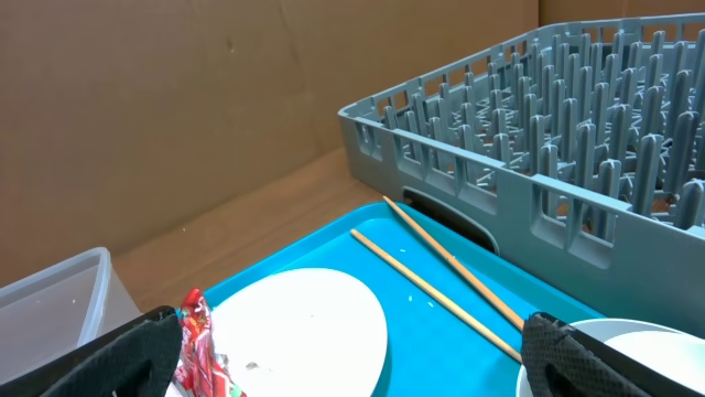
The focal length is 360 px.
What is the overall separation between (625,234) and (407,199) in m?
0.253

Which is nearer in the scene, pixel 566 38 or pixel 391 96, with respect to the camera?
pixel 391 96

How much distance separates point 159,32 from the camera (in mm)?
487

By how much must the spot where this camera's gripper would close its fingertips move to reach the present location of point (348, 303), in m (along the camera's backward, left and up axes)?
(-0.226, 0.003, -0.060)

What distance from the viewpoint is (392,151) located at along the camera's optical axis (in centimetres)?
43.4

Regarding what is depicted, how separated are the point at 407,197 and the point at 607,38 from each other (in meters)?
0.509

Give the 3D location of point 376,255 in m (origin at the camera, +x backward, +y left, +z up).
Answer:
(-0.386, -0.025, -0.060)

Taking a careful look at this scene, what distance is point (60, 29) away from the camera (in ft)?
1.426

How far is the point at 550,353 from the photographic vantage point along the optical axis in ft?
0.273

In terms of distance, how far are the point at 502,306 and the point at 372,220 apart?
196 millimetres

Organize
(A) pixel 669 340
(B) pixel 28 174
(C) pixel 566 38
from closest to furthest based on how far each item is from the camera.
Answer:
(A) pixel 669 340 < (B) pixel 28 174 < (C) pixel 566 38

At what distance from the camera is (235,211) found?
0.570 metres

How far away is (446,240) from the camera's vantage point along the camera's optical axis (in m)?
0.365

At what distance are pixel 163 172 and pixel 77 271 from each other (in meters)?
0.246

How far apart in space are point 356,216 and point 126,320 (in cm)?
25.5

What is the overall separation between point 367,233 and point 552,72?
434 millimetres

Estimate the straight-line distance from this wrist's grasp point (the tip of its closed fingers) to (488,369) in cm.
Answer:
20.0

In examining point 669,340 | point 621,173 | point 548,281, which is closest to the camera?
point 669,340

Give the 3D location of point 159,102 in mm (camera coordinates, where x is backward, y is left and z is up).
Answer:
(-513, 280, 141)

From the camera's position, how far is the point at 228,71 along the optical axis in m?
0.548

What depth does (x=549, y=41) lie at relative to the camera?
68.6cm

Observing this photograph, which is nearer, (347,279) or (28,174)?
(347,279)

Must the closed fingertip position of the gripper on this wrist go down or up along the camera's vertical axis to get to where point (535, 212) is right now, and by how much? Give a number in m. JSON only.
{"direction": "up", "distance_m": 0.024}

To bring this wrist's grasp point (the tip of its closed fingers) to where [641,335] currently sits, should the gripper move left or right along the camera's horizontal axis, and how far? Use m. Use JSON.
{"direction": "right", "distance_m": 0.166}

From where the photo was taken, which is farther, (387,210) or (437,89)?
(437,89)

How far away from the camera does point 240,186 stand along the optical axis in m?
0.615

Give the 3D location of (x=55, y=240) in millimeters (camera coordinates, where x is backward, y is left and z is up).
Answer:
(-504, 424, -59)
